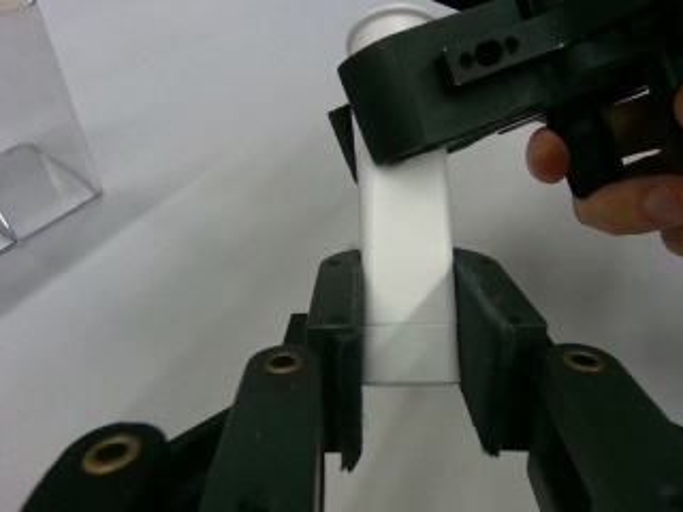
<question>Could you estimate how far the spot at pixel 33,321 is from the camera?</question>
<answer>17.9 cm.</answer>
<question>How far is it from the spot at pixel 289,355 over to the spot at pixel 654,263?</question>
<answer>24.2 cm.</answer>
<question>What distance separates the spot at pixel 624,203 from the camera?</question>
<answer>12.7 cm.</answer>
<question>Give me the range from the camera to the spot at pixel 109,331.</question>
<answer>17.9 cm.</answer>
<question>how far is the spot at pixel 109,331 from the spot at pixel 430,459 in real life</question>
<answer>12.7 cm.</answer>
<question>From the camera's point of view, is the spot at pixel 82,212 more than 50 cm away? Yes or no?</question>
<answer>No.</answer>
